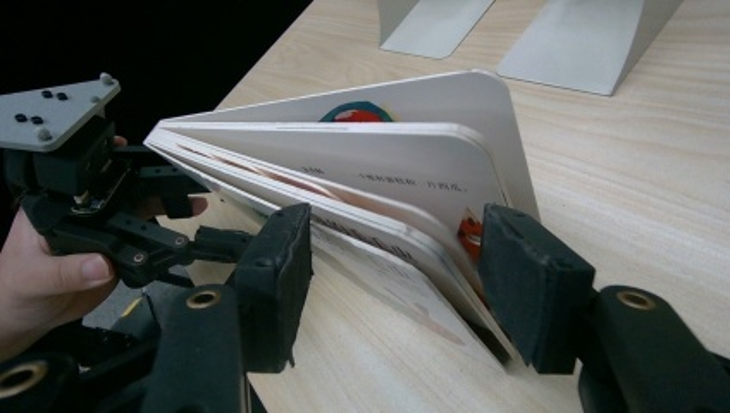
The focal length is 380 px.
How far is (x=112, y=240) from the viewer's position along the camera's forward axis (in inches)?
8.10

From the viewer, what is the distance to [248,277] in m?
0.07

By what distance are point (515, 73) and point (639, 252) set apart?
150mm

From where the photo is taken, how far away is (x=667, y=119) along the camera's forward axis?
20.0 centimetres

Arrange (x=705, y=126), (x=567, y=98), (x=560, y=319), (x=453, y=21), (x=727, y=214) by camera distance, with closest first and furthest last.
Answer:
(x=560, y=319) → (x=727, y=214) → (x=705, y=126) → (x=567, y=98) → (x=453, y=21)

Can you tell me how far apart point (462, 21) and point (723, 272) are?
0.26m

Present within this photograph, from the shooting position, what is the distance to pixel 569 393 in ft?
0.53

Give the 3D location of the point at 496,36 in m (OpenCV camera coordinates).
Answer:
(0.105, -0.134, 0.295)

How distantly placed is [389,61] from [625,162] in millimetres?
219

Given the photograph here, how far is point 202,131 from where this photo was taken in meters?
0.20

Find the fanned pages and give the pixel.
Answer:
(388, 162)

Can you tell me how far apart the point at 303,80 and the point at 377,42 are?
0.294ft

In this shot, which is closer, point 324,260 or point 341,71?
point 324,260

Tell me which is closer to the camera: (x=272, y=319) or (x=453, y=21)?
(x=272, y=319)

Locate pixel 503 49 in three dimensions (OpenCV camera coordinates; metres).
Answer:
(0.107, -0.120, 0.286)

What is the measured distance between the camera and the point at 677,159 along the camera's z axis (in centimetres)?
18.8

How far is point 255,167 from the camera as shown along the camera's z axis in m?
0.17

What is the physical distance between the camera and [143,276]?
0.682 ft
